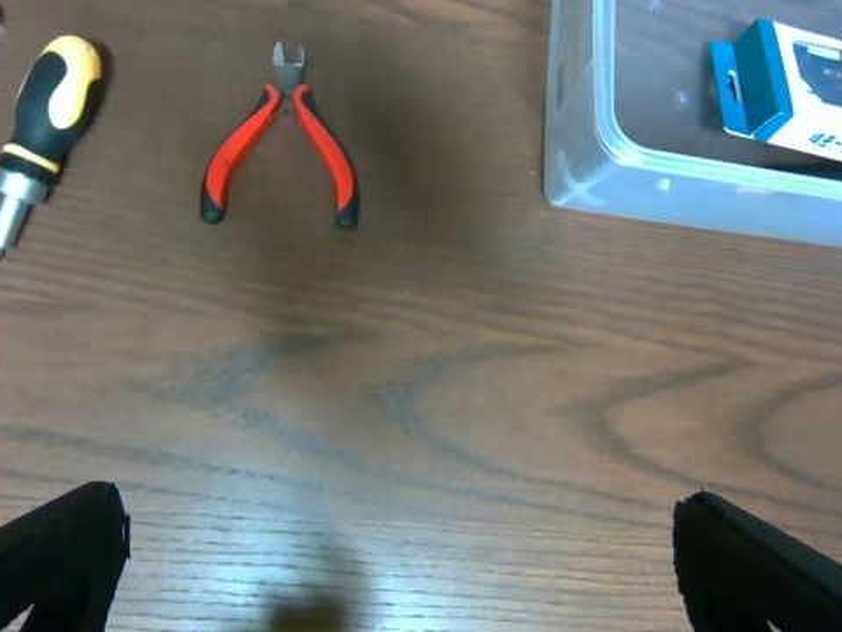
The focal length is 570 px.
Which way along the image's horizontal axis does the yellow-handled screwdriver at (62, 86) need to go to meet the pliers at (288, 86)? Choose left or right.
(A) left (B) right
B

Which vertical image direction gets the gripper out of the way of the yellow-handled screwdriver at (62, 86)?
(A) down (B) up
A

